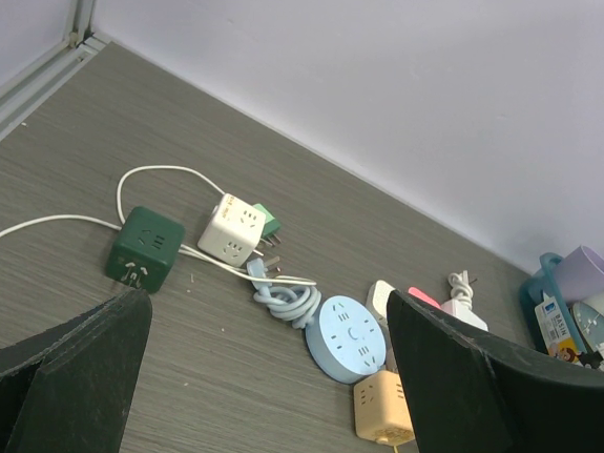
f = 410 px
[request] Is the dark green cube plug located at (144, 251) more than 12 cm wide, edge to edge? Return JSON.
[reply] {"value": false}
[request] Along the viewing direction, how far away is the dark green cube plug located at (144, 251)? Use centimetres. Return JSON.
[reply] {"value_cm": 37.7}
